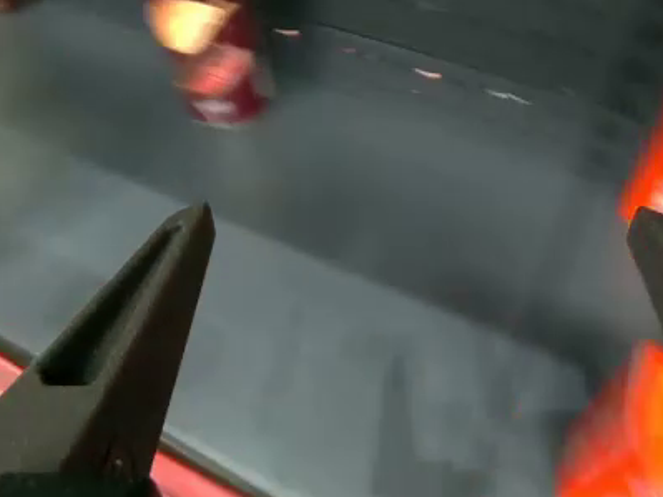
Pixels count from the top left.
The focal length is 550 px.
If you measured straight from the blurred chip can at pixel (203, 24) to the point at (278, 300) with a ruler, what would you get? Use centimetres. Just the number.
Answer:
19.2
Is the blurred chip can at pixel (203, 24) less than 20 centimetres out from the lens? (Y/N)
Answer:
N
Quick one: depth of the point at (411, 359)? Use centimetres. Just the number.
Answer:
30.4
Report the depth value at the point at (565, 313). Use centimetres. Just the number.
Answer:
31.0
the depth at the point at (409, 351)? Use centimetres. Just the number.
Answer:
30.7
